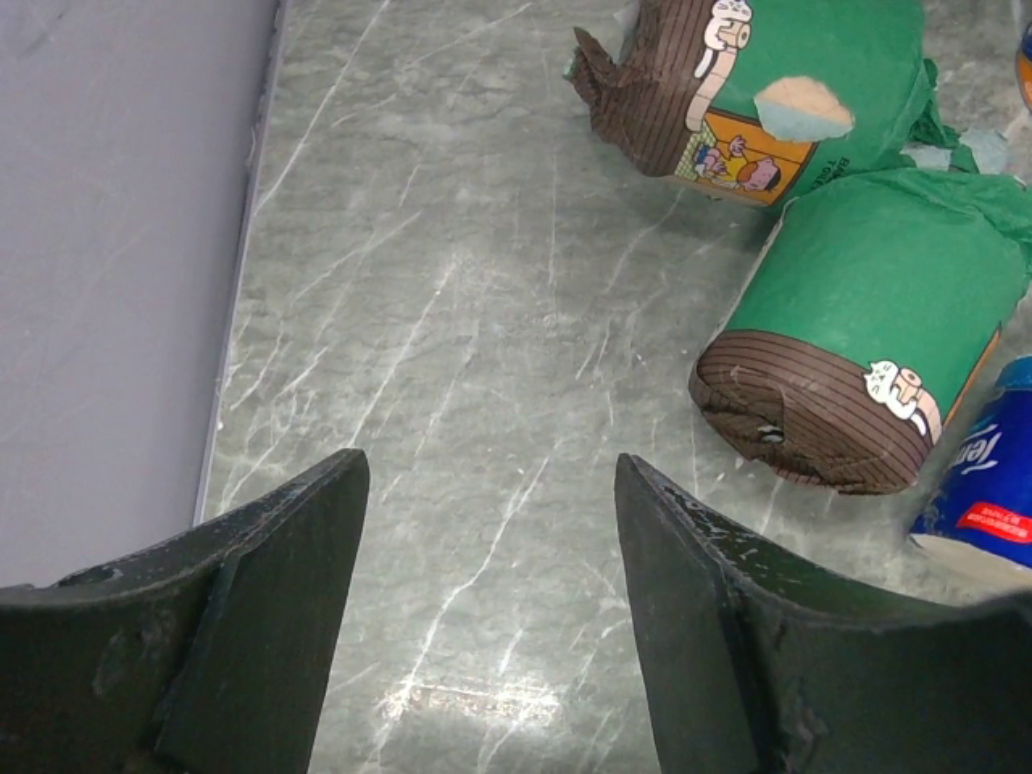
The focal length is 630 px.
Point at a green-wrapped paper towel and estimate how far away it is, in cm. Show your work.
Location: (887, 286)
Opposite edges: (777, 469), (951, 173)
Span in the image = √((951 − 777)² + (469 − 173)²) = 343 px
Actual span ≈ 15.6 cm
Distance from the camera = focal length × actual span ÷ span in the image = 630 × 15.6 ÷ 343 = 28.7 cm
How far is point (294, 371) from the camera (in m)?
0.378
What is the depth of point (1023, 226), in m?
0.280
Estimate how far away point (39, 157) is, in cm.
26.7
